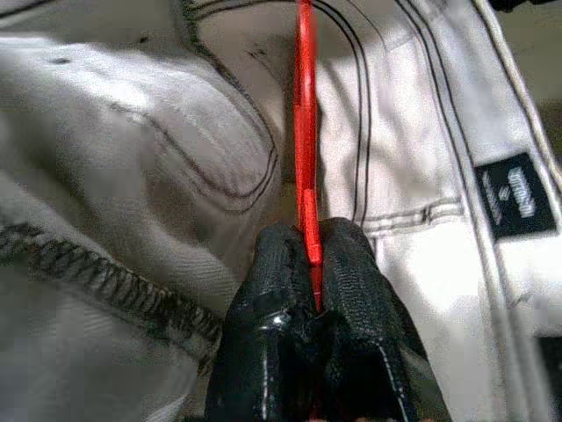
[request] Give me the range from the camera to the spot at [159, 301]. Give it in meters.
[reply] ~0.074 m.
[request] camera to the spot at [95, 253] distance pls
Give it in meters.
[reply] ~0.069 m.
[request] Find out if the spot at [371, 264] is farther than 0.14 m from the camera
Yes or no?
[reply] No.
[request] For this image, determine the depth of the spot at [126, 390]. Give it in meters.
[reply] ~0.071 m.
[request] What's the range from the camera to the spot at [134, 209]? Give it in meters.
[reply] ~0.080 m.
[request] Need depth of the spot at [201, 330] from the camera. Give it in meters.
[reply] ~0.081 m.
[request] How much distance separates the camera from the spot at [200, 309]? Give it in meters.
[reply] ~0.081 m.
